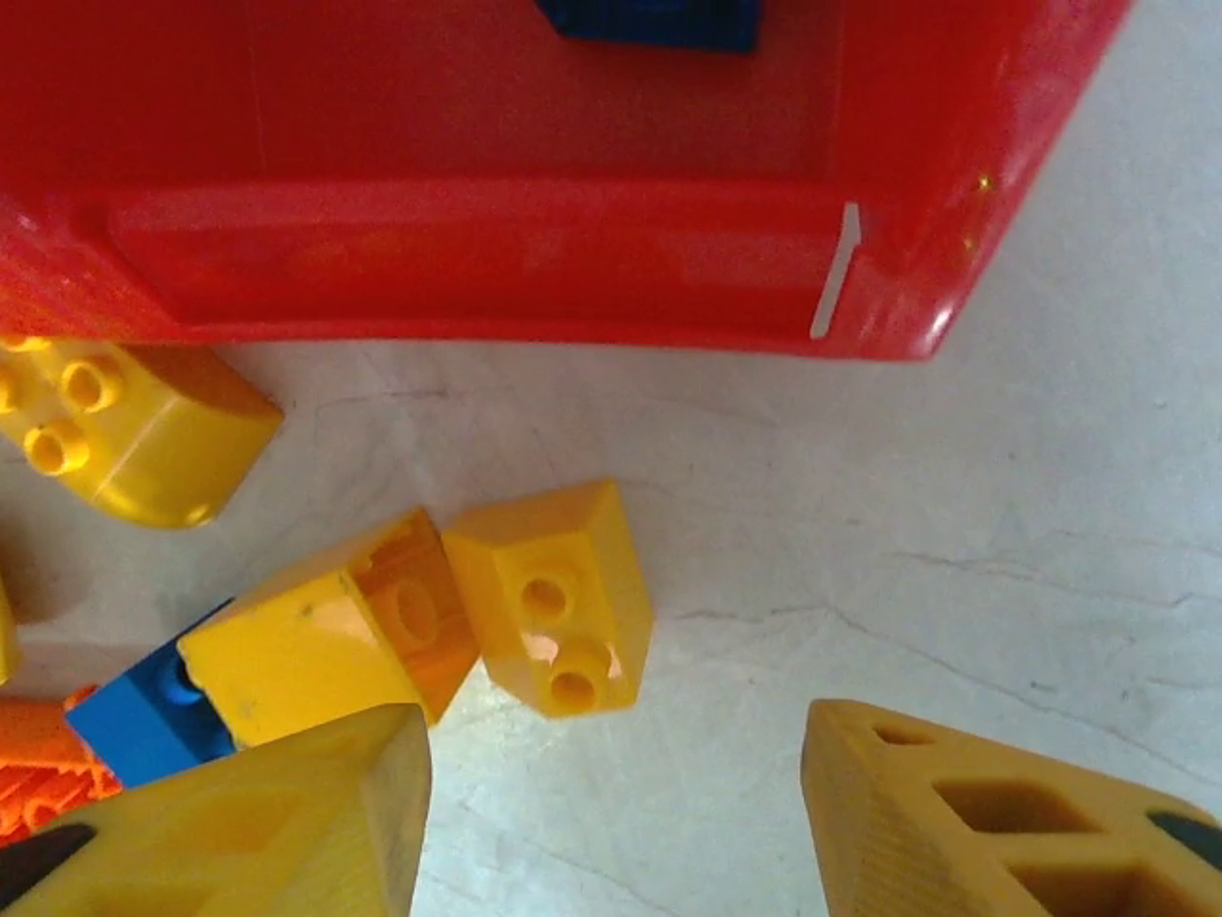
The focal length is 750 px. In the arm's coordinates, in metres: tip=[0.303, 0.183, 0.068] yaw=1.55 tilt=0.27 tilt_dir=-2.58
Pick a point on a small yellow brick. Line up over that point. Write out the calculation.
Small yellow brick: pixel (554, 597)
Where the gripper would land: (642, 629)
Gap right in the picture: about -0.013 m
Gap up in the picture: about 0.008 m
Picture right, in the arm's axes = (cos(yaw), sin(yaw)) = (cos(1.55), sin(1.55)) = (0.021, 1.000)
Picture up, in the arm's axes = (-sin(yaw), cos(yaw)) = (-1.000, 0.021)
Move = gap right * picture right + gap up * picture up = -0.013 * (0.021, 1.000) + 0.008 * (-1.000, 0.021) = (-0.008, -0.013) m
Goal = tip + move = (0.303, 0.183) + (-0.008, -0.013) = (0.295, 0.170) m
Length of the move = sqrt((-0.008)^2 + (-0.013)^2) = 0.015 m
Lined up to begin with (within 0.02 m)? 0.015 < 0.02, so yes
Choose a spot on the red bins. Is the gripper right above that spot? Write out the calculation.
Red bins: pixel (478, 249)
Where the gripper would land: (642, 629)
Gap right in the picture: about -0.017 m
Gap up in the picture: about 0.061 m
Picture right, in the arm's axes = (cos(yaw), sin(yaw)) = (cos(1.55), sin(1.55)) = (0.021, 1.000)
Picture up, in the arm's axes = (-sin(yaw), cos(yaw)) = (-1.000, 0.021)
Move = gap right * picture right + gap up * picture up = -0.017 * (0.021, 1.000) + 0.061 * (-1.000, 0.021) = (-0.061, -0.016) m
Goal = tip + move = (0.303, 0.183) + (-0.061, -0.016) = (0.242, 0.167) m
Length of the move = sqrt((-0.061)^2 + (-0.016)^2) = 0.063 m
Lined up (within 0.02 m)? 0.063 >= 0.02, so no
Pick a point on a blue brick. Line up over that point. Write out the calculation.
Blue brick: pixel (142, 717)
Where the gripper would land: (642, 629)
Gap right in the picture: about -0.092 m
Gap up in the picture: about -0.020 m
Picture right, in the arm's axes = (cos(yaw), sin(yaw)) = (cos(1.55), sin(1.55)) = (0.021, 1.000)
Picture up, in the arm's axes = (-sin(yaw), cos(yaw)) = (-1.000, 0.021)
Move = gap right * picture right + gap up * picture up = -0.092 * (0.021, 1.000) + (-0.020) * (-1.000, 0.021) = (0.018, -0.092) m
Goal = tip + move = (0.303, 0.183) + (0.018, -0.092) = (0.321, 0.091) m
Length of the move = sqrt(0.018^2 + (-0.092)^2) = 0.094 m
Lined up to begin with (within 0.02 m)? 0.094 >= 0.02, so no
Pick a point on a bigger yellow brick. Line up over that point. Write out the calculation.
Bigger yellow brick: pixel (325, 640)
Where the gripper would land: (642, 629)
Gap right in the picture: about -0.052 m
Gap up in the picture: about -0.001 m
Picture right, in the arm's axes = (cos(yaw), sin(yaw)) = (cos(1.55), sin(1.55)) = (0.021, 1.000)
Picture up, in the arm's axes = (-sin(yaw), cos(yaw)) = (-1.000, 0.021)
Move = gap right * picture right + gap up * picture up = -0.052 * (0.021, 1.000) + (-0.001) * (-1.000, 0.021) = (0.000, -0.052) m
Goal = tip + move = (0.303, 0.183) + (0.000, -0.052) = (0.303, 0.131) m
Length of the move = sqrt(0.000^2 + (-0.052)^2) = 0.052 m
Lined up to begin with (within 0.02 m)? 0.052 >= 0.02, so no
